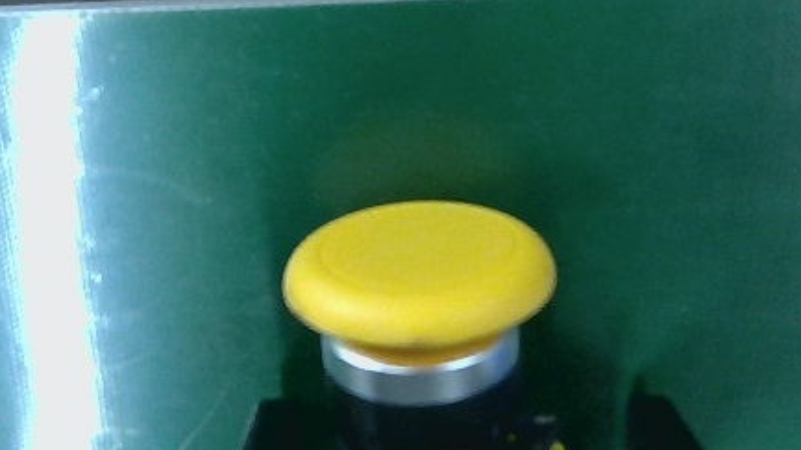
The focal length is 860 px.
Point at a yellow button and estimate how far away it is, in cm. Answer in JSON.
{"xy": [404, 280], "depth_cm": 12.2}
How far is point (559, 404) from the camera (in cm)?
15.3
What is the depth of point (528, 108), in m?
0.143
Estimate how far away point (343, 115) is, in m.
0.144
